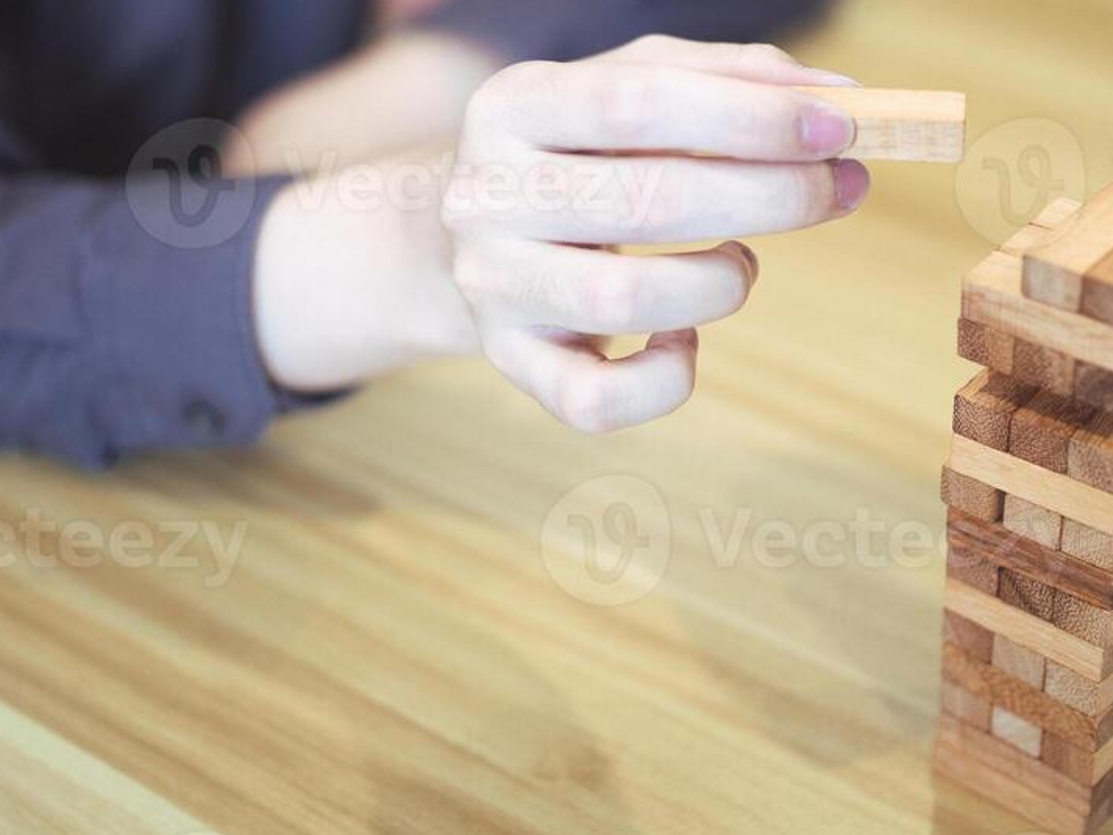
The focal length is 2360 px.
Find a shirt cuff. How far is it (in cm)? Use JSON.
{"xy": [184, 314], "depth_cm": 62.3}
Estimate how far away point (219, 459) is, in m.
0.657
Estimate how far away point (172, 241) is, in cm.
62.7
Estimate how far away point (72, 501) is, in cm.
64.4
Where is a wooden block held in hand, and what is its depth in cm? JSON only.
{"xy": [903, 122], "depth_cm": 51.4}
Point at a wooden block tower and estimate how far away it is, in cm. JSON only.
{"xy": [1079, 500], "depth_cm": 50.2}
